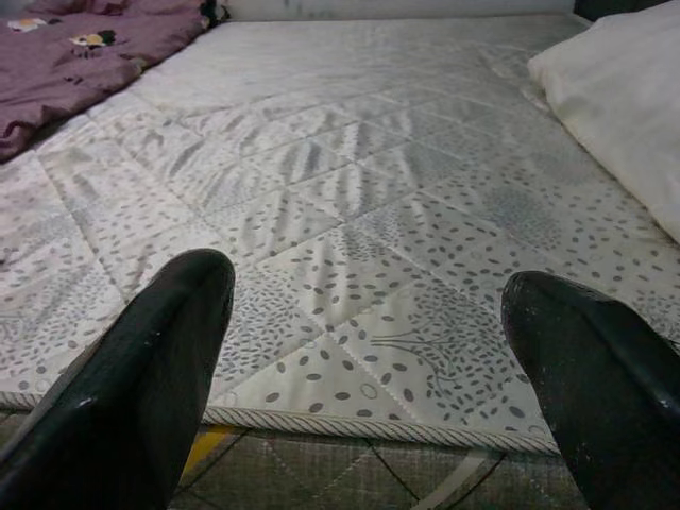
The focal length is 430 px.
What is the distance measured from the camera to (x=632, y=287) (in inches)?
13.02

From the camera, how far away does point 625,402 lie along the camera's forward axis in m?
0.062

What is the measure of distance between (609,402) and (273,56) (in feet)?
3.386

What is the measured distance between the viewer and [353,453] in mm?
243

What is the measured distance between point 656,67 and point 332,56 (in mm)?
672

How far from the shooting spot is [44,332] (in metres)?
0.316

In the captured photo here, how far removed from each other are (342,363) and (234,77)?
736 mm

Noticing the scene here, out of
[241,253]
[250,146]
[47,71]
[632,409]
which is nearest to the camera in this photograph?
[632,409]

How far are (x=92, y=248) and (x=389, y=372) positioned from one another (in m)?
0.300

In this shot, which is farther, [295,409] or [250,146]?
[250,146]

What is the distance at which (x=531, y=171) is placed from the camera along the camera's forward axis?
0.493 m

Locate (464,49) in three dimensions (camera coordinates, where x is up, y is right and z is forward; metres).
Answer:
(0.467, 0.280, 0.980)

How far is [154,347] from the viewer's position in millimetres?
64

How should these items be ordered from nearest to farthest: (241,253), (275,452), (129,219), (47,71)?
(275,452)
(241,253)
(129,219)
(47,71)

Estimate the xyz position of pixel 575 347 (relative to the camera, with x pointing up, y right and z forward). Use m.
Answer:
(-0.016, 0.040, 0.074)

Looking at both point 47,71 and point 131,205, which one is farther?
point 47,71

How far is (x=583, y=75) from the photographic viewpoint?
0.539 metres

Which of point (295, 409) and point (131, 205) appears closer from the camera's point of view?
point (295, 409)

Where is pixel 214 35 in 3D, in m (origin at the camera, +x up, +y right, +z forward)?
(0.609, -0.355, 1.200)

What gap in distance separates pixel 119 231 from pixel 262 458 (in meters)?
0.280

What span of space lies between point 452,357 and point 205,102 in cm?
62.6

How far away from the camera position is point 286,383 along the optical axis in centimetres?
27.1

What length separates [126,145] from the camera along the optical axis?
1.946 ft
